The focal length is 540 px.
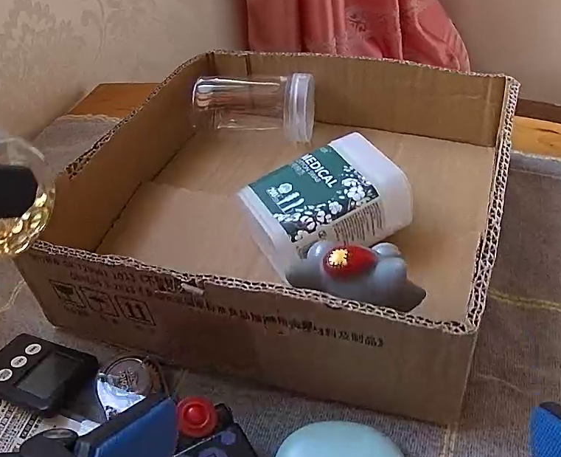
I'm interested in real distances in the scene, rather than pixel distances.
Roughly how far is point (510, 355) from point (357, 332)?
0.366 ft

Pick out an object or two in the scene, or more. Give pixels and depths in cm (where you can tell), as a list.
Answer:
- red button (197,416): 23.2 cm
- box (257,338): 24.6 cm
- blister pack (124,382): 28.0 cm
- black timer (40,371): 29.0 cm
- grey toy (360,272): 22.2 cm
- clear plastic jar (257,105)

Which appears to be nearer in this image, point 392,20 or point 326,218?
point 326,218

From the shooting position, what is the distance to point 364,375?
0.24 meters

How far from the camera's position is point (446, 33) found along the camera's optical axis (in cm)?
119.6

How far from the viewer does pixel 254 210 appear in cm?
30.4

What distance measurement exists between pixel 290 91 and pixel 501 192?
0.19m

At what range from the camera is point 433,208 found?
0.35 m

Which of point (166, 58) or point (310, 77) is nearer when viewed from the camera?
point (310, 77)

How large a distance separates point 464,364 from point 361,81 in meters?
0.27

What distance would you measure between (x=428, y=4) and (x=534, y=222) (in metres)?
0.98

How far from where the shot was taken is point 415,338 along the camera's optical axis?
0.678 feet

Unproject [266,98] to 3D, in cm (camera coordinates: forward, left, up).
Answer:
(41.2, 1.2, 9.9)

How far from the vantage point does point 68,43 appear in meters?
0.57

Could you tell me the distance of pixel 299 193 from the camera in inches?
11.91

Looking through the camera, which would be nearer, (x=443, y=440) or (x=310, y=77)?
(x=443, y=440)

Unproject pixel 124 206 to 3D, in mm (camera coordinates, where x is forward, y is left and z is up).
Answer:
(381, 112, 17)

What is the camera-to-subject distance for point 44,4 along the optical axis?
1.705 ft
